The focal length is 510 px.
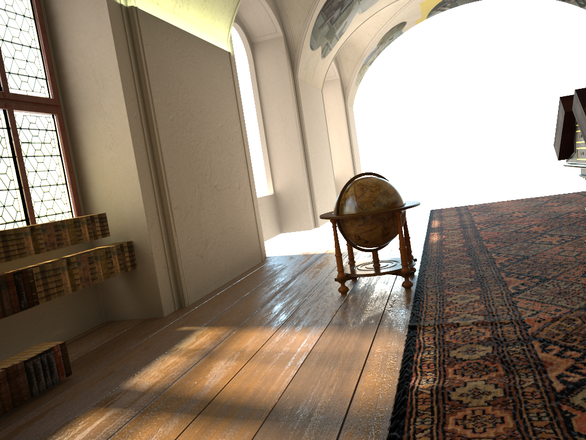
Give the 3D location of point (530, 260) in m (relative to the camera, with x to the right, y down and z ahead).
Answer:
(3.03, 0.38, 6.46)

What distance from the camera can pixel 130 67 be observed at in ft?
21.2

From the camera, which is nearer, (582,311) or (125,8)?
(582,311)

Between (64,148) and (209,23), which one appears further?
(209,23)

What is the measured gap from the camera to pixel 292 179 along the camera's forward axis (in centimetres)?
1396

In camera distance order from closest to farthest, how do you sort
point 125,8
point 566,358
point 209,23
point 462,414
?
point 462,414
point 566,358
point 125,8
point 209,23

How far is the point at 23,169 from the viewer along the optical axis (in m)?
5.65

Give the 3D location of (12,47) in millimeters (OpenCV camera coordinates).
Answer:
(-3207, -2087, 5796)

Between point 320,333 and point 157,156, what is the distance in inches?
132

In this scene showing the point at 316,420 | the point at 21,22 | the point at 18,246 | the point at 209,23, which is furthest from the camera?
the point at 209,23

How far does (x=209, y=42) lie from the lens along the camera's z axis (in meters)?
8.64

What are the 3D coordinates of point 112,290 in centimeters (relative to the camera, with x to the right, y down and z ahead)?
(-238, 79, 669)

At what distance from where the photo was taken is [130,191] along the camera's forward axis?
6406mm

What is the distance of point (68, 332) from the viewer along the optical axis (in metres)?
6.14

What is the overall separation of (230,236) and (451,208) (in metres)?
7.62

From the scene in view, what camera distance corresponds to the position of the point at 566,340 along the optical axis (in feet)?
12.4

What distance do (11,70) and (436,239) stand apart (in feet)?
23.0

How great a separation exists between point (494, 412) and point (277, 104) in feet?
38.9

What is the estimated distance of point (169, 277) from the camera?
6755mm

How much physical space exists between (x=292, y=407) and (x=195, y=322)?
2823mm

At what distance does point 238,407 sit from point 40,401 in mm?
1857

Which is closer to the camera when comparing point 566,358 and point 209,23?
point 566,358

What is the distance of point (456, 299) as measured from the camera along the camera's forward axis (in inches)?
206
